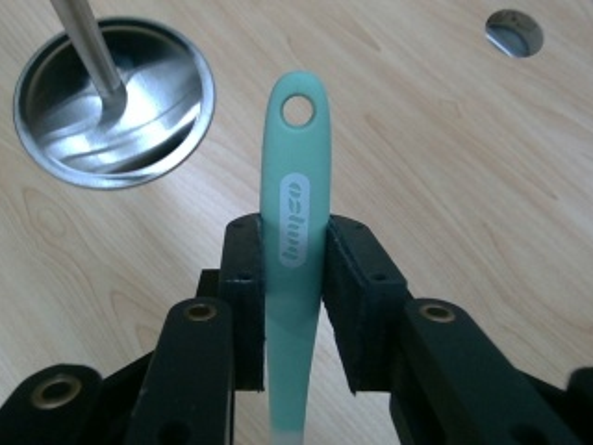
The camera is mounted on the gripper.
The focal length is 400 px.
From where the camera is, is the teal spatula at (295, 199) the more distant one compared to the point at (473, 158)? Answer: no
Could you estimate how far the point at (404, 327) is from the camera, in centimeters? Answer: 7.2 centimeters, roughly.
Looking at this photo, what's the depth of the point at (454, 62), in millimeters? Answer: 339 millimeters from the camera.
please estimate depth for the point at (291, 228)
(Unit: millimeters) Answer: About 98 millimeters from the camera.
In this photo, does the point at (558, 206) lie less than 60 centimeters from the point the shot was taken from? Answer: yes
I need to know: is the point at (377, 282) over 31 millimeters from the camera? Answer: yes
